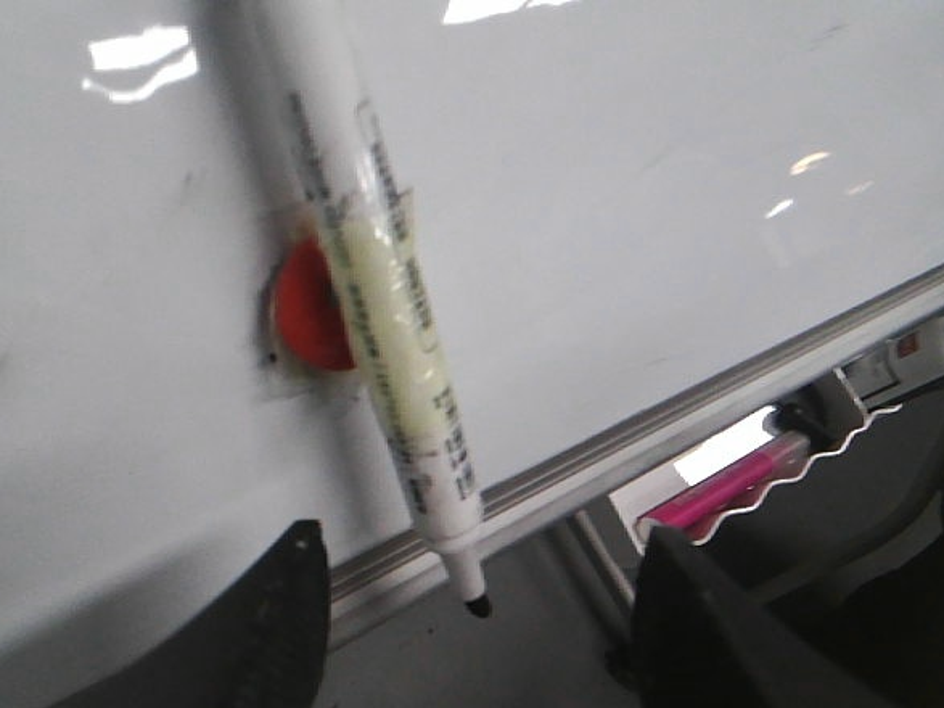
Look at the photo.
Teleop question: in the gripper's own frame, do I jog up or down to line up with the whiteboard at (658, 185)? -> up
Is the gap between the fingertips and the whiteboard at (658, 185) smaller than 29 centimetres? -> yes
